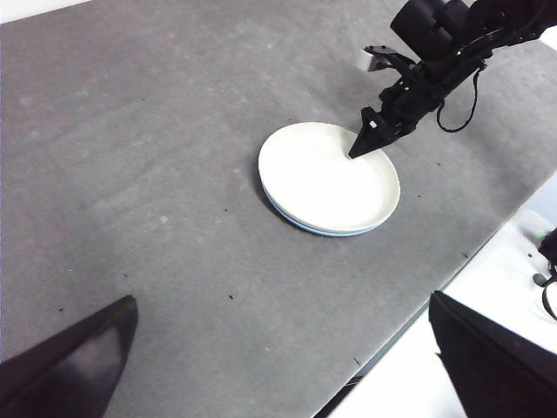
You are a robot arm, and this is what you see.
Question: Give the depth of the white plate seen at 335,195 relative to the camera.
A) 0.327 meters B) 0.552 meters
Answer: B)

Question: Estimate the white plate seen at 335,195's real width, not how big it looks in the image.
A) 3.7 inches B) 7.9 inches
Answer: B)

